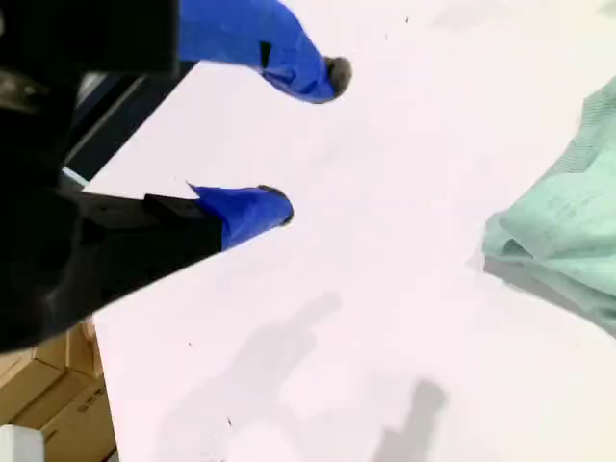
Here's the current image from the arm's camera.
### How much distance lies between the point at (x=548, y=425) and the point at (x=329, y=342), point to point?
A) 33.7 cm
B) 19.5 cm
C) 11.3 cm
C

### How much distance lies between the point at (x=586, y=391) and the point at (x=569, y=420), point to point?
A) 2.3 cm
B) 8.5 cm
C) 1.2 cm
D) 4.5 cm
C

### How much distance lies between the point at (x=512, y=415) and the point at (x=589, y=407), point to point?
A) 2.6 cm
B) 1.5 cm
A

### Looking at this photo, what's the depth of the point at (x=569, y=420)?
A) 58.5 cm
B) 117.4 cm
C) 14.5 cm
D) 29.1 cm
C

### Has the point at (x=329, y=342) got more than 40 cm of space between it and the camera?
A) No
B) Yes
A

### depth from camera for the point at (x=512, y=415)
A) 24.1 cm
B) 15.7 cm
B

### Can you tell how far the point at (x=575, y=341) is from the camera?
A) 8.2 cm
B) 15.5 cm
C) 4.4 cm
B

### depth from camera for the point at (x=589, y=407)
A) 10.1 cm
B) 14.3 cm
B

